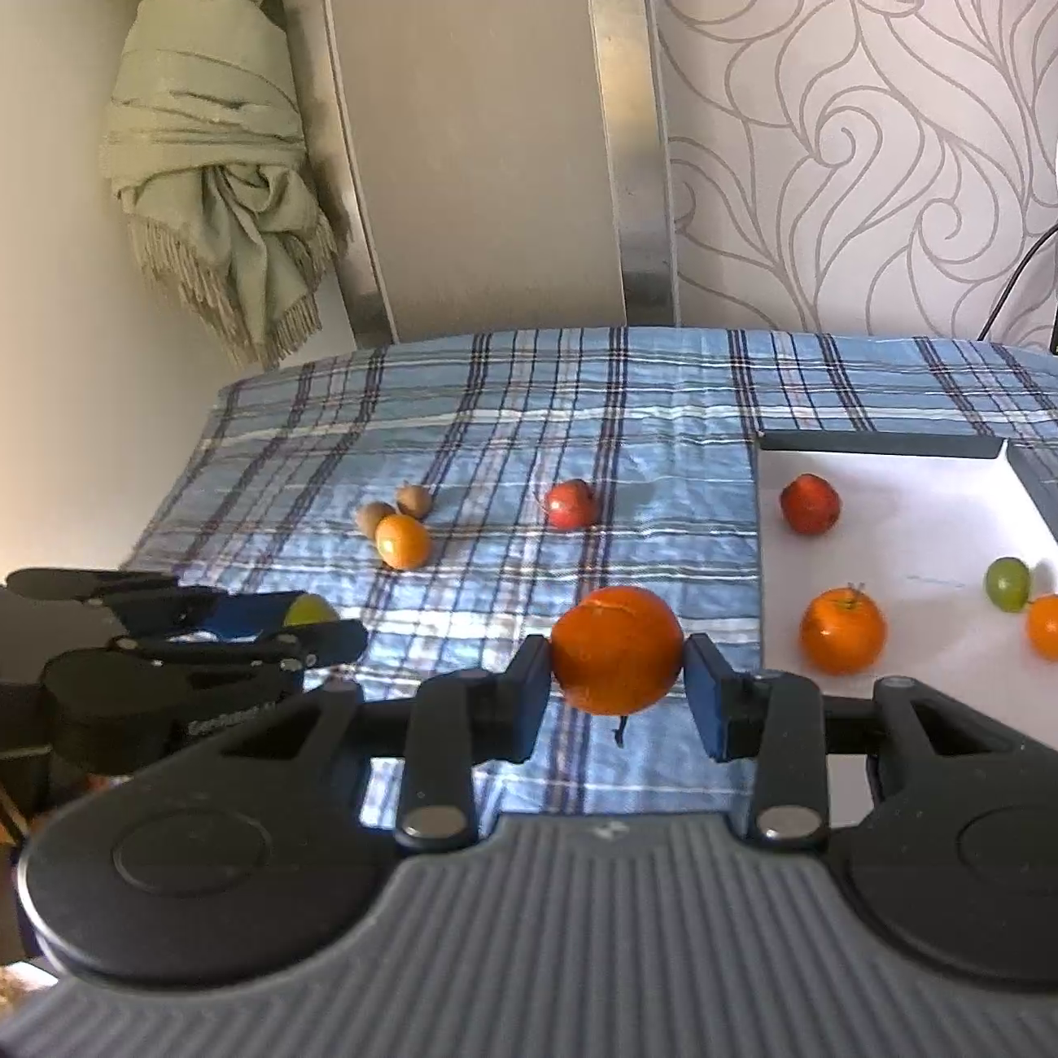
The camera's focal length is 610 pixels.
Input: If the robot shifts sideways to the camera's right, does it go away from or toward the green grape-like fruit at pixel column 1007, row 583?
A: toward
B: away from
Output: A
Input: Suppose the green grape-like fruit at pixel column 1007, row 583 and the red fruit at pixel column 810, row 505 switched positions. On which side of the red fruit at pixel column 810, row 505 would the green grape-like fruit at pixel column 1007, row 583 then be, right or left?
A: left
B: right
Output: A
